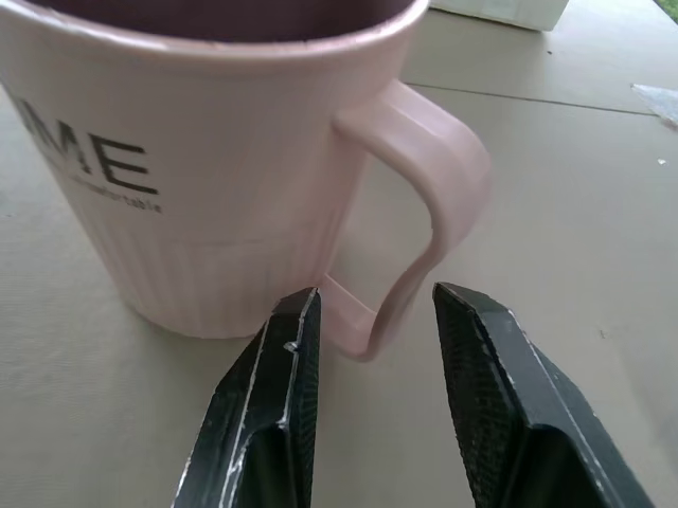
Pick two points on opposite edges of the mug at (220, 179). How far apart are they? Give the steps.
Physical size: about 8.4 cm
Opposite edges: (56, 179), (488, 179)
Apparent size = 488 - 56 = 432 px
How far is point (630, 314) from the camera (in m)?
0.166
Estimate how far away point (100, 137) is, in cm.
6.6
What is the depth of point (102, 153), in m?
0.068
